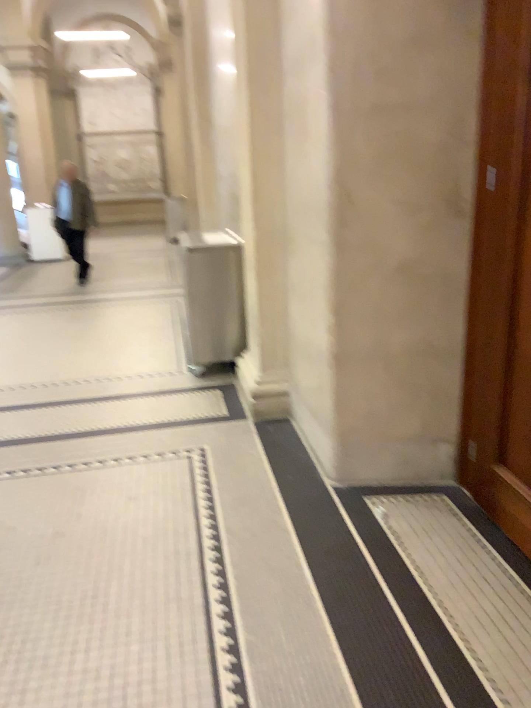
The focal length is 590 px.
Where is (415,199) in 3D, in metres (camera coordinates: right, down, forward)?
(0.64, -0.66, 2.53)

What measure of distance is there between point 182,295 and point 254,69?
1625mm

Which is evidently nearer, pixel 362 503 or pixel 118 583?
pixel 118 583

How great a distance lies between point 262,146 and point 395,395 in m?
1.74

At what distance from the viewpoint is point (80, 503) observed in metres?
2.87

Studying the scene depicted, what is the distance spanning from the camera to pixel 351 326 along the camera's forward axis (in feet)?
8.87

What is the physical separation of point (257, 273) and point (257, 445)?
1133 mm

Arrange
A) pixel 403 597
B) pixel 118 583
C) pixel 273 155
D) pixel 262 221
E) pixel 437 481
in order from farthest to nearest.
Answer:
pixel 262 221 → pixel 273 155 → pixel 437 481 → pixel 118 583 → pixel 403 597

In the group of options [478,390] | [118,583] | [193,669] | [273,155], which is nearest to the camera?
[193,669]

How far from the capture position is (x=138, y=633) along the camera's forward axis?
80.0 inches

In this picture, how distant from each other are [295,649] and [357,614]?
0.87 ft

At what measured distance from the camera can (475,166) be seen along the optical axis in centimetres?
247

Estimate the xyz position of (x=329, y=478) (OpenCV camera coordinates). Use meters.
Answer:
(0.32, 0.64, 2.98)

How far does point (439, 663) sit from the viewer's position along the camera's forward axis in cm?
186

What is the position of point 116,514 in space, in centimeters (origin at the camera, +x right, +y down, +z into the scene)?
(-70, 76, 276)

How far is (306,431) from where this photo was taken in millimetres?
3352

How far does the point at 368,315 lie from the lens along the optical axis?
269 cm

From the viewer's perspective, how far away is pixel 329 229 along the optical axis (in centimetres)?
262

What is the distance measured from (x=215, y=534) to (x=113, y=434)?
1.33 m

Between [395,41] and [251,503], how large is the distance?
82.5 inches

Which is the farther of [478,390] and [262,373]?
[262,373]

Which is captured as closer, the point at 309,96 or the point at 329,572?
the point at 329,572

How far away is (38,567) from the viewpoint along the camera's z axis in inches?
94.5
